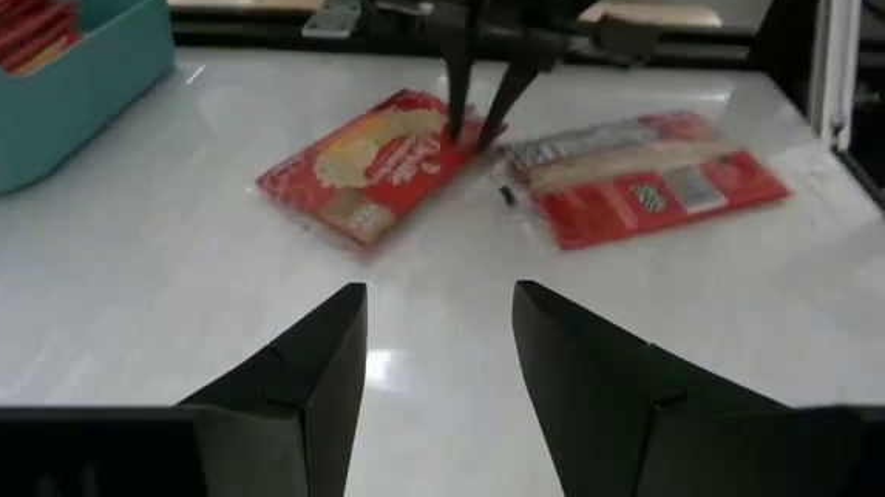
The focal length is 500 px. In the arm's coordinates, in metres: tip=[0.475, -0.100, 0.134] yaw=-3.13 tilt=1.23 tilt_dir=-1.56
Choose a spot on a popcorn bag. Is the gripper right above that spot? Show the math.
Popcorn bag: at (376, 165)
Spot straight below the gripper: below the image
Error right in the image ≈ -0.023 m
Error up in the image ≈ 0.219 m
Image right, in the arm's axes = (cos(yaw), sin(yaw)) = (cos(-3.13), sin(-3.13)) = (-1.000, -0.012)
Image up, in the arm's axes = (-sin(yaw), cos(yaw)) = (0.012, -1.000)
Move = error right · image right + error up · image up = -0.023 · (-1.000, -0.012) + 0.219 · (0.012, -1.000) = (0.026, -0.219) m
Target = tip + move = (0.475, -0.100) + (0.026, -0.219) = (0.501, -0.319) m
Distance to move = √(0.026² + (-0.219)²) = 0.221 m
Lined up (within 0.02 m)? 0.221 ≥ 0.02, so no
